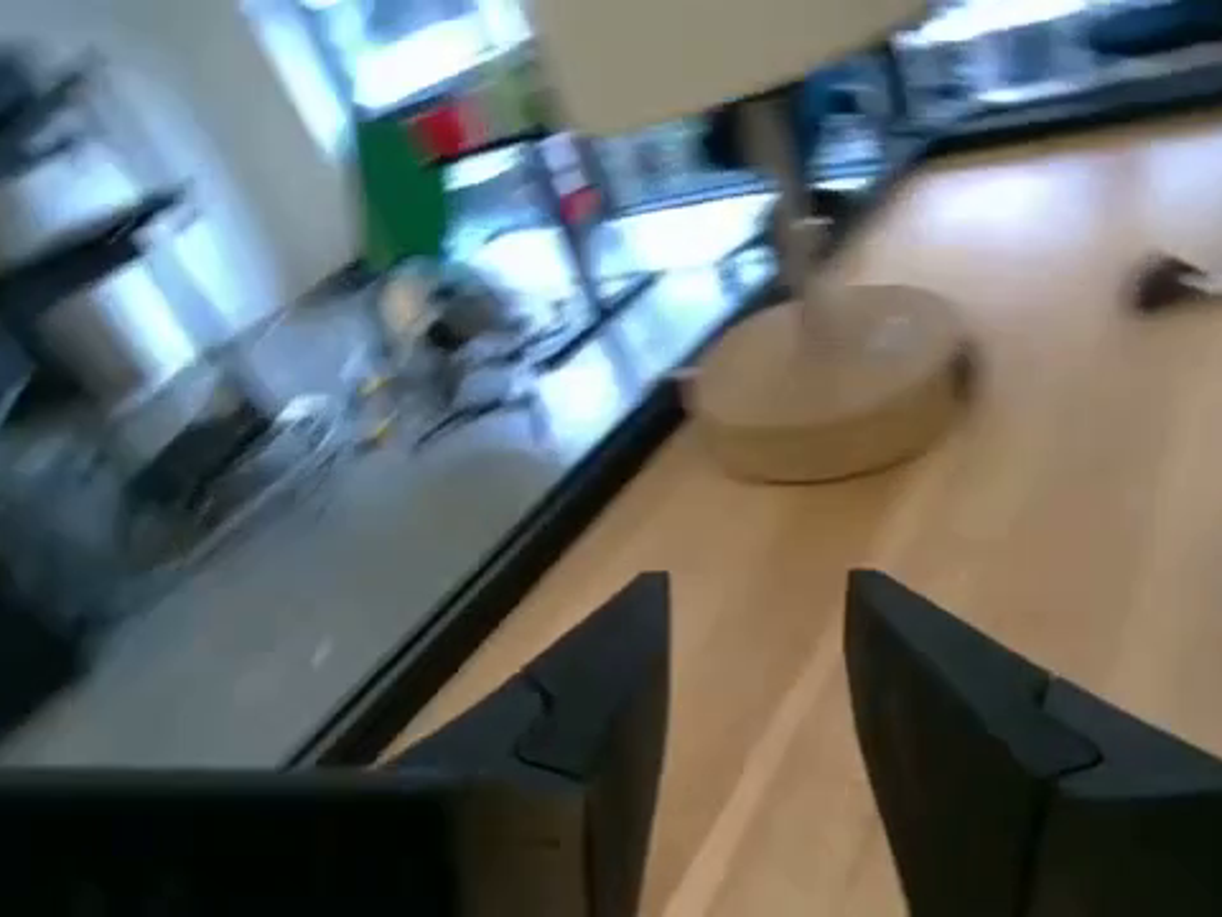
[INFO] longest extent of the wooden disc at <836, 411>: 0.134 m
